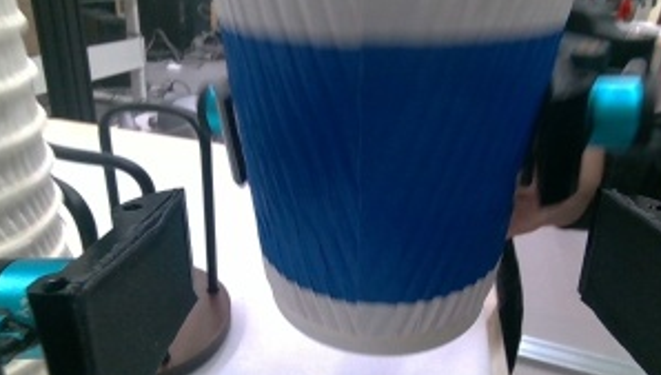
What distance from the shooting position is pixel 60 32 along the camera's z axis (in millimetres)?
1316

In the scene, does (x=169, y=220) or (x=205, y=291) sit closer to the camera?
(x=169, y=220)

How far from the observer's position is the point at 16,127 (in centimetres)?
14.1

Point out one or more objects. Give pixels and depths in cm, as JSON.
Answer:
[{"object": "cup", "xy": [384, 165], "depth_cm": 9.2}]

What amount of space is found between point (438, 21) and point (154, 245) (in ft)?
0.204

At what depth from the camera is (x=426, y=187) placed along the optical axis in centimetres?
9.5

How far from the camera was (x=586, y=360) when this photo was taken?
4.217 feet

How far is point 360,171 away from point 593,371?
56.73 inches

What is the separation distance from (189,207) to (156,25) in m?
3.412

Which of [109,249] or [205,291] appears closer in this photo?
[109,249]

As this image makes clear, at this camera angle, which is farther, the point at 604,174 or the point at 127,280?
the point at 604,174

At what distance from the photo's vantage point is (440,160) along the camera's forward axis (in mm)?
92

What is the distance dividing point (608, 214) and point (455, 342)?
0.241 metres

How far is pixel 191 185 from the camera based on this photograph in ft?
1.611

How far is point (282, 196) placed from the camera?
10.4 cm

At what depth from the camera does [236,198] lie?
0.473 meters

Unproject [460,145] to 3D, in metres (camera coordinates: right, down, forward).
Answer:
(0.025, -0.008, 0.092)

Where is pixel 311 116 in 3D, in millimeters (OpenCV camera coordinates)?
(-3, -13, 91)
